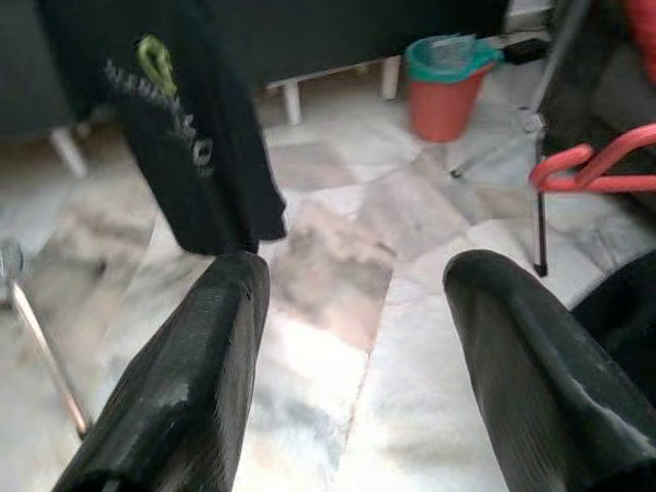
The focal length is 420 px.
How far away does the point at (243, 392) sit from the point where this was shot?
I'd say 2.9 in.
what depth is the point at (15, 343) at
35.8 in from the camera.
How far is the point at (258, 276) to the point at (339, 407)?
Roughly 31.1 in in a straight line.
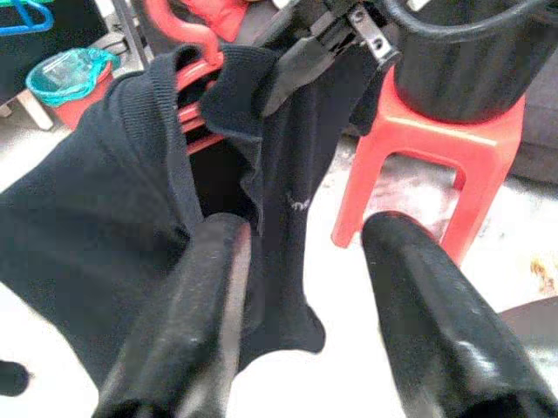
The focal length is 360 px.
How far away does the point at (38, 334) sit from the point where this was shot?
I'd say 33.2 in.
what depth is the point at (164, 110) at
6.0 in from the camera.
How far is the point at (164, 110) to the point at (202, 141)?
Roughly 2.7 in in a straight line.
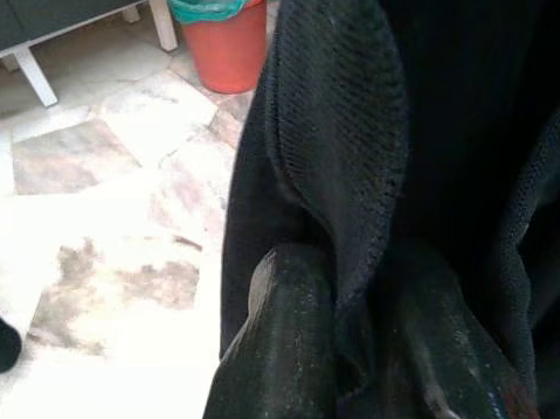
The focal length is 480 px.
How far away does the point at (168, 370) sit from the point where this was shot?
I'd say 32.2 in.
what depth is the point at (56, 134) at
49.2 in from the camera.
How far is the point at (60, 92) to the point at (13, 361)?
Roughly 32.2 in in a straight line.
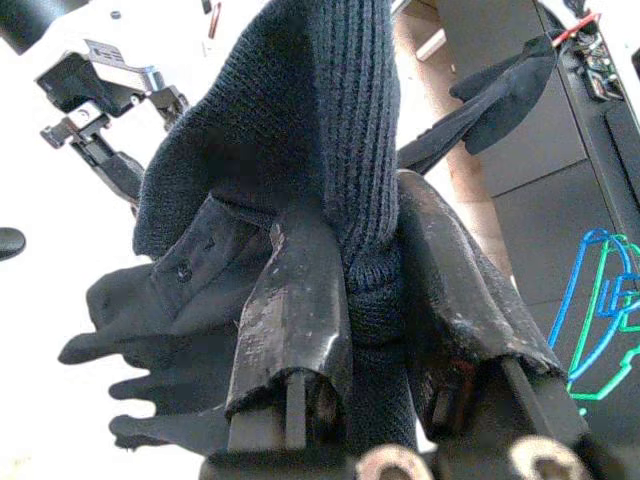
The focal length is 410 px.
How far away does the point at (110, 59) sit from the point where this was shot?
I'd say 6.6 in.
what depth is the point at (446, 256) at
2.5 in from the camera.
How far is the point at (508, 284) to the point at (375, 170)?
Roughly 1.1 in in a straight line.
